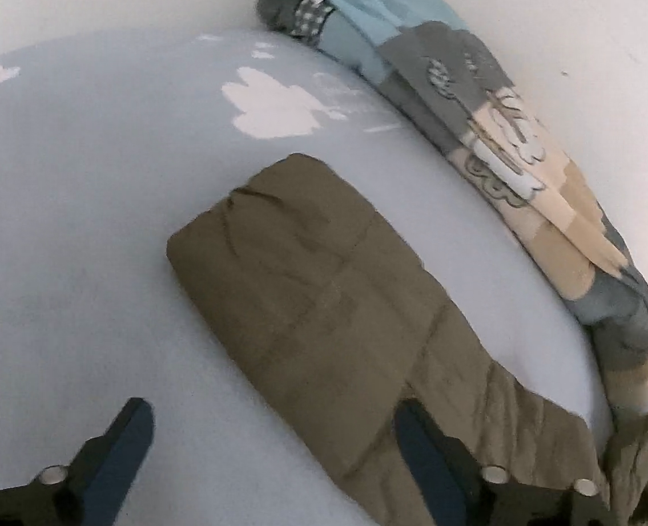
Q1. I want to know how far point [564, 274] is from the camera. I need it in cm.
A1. 41.3 centimetres

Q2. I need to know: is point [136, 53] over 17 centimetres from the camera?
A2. yes

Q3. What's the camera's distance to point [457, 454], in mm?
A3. 75 millimetres

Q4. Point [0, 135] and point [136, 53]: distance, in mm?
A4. 167 millimetres

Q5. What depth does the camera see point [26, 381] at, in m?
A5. 0.105 metres

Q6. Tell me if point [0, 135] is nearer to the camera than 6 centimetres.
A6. no

